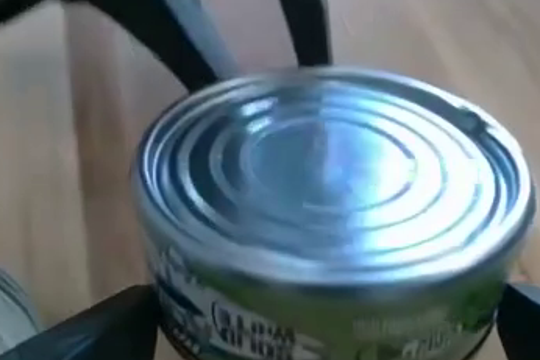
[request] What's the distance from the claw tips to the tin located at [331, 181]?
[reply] 1.1 inches
